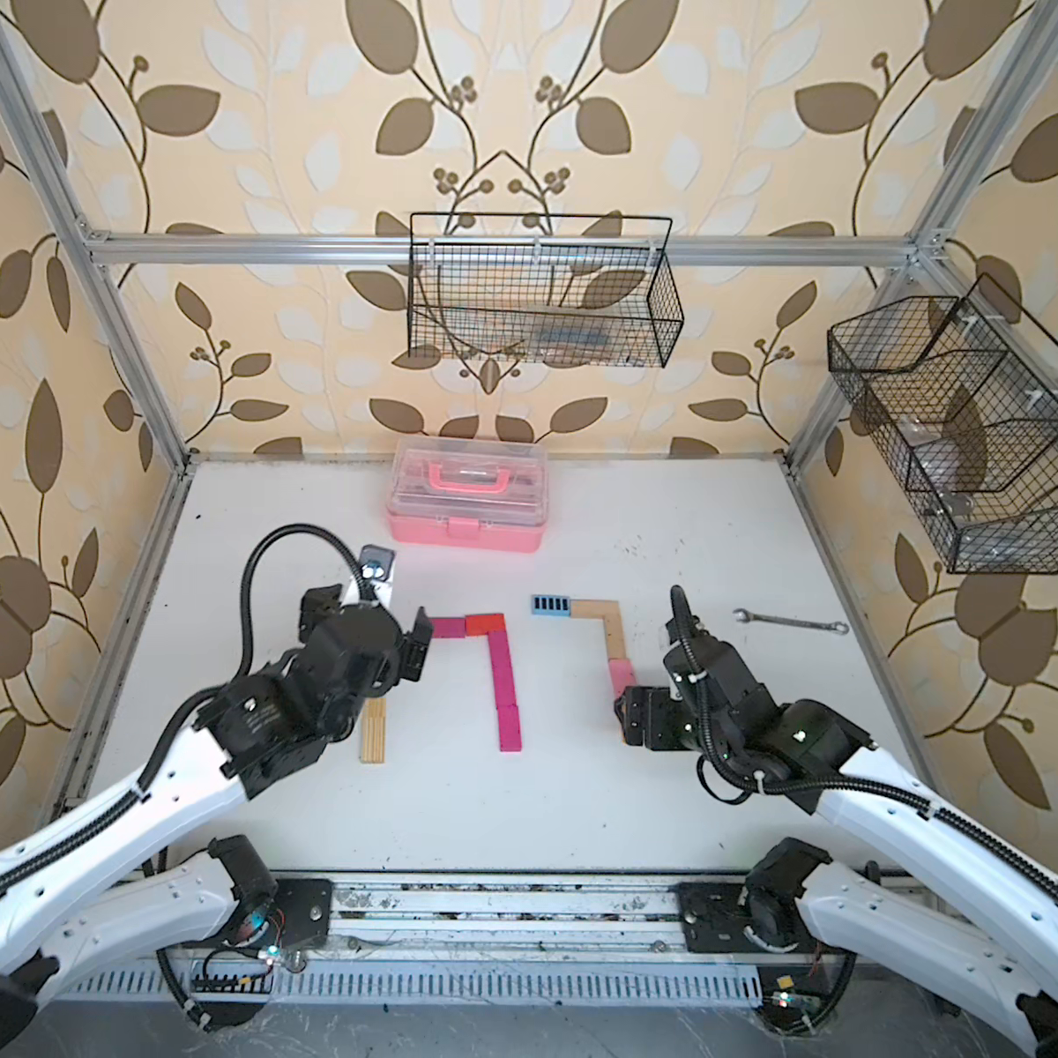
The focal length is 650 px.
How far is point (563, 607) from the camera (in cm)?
101.0
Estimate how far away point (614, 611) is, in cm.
102.9
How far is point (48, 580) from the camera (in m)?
0.89
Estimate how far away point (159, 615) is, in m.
1.04
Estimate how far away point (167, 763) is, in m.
0.48
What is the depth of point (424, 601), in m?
1.03
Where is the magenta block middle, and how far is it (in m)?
(501, 656), 0.970 m
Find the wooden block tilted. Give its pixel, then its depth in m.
(374, 719), 0.898 m
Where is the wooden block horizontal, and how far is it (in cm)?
(607, 609), 102.0 cm
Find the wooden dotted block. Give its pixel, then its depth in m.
(616, 643), 0.980 m
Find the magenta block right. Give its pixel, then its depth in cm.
(503, 688), 92.9 cm
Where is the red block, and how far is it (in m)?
(480, 625), 0.993 m
